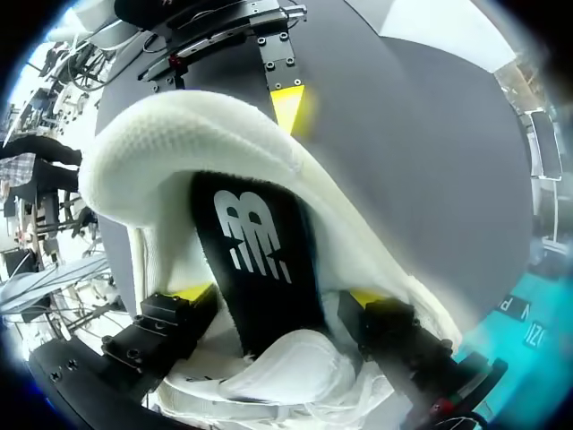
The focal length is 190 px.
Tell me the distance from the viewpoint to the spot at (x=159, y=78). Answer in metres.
Somewhere near 0.090 m.
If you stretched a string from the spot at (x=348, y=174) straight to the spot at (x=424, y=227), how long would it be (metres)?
About 0.082 m.
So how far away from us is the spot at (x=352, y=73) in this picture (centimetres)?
About 11.8 cm.
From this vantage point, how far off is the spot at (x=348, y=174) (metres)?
That's 0.128 m.
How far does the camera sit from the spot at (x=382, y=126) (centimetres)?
Its depth is about 12.1 cm.
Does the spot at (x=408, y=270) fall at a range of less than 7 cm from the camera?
No.
